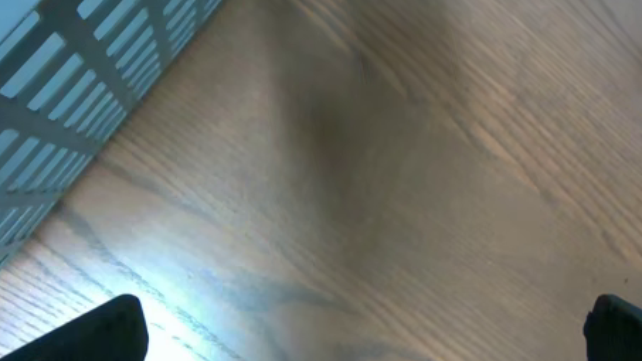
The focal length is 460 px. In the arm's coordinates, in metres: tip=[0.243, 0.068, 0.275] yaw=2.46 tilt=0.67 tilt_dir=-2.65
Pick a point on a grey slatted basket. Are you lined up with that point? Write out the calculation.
Grey slatted basket: at (4, 145)
Going straight down, the gripper lands at: (256, 253)
Gap right in the image ≈ -0.115 m
Gap up in the image ≈ 0.052 m
Image right, in the arm's axes = (cos(yaw), sin(yaw)) = (cos(2.46), sin(2.46)) = (-0.777, 0.630)
Image up, in the arm's axes = (-sin(yaw), cos(yaw)) = (-0.630, -0.777)
Move = gap right × image right + gap up × image up = -0.115 × (-0.777, 0.630) + 0.052 × (-0.630, -0.777) = (0.057, -0.113) m
Goal = tip + move = (0.243, 0.068) + (0.057, -0.113) = (0.300, -0.045) m
Distance to move = √(0.057² + (-0.113)²) = 0.127 m
Lined up (within 0.02 m)? 0.127 ≥ 0.02, so no
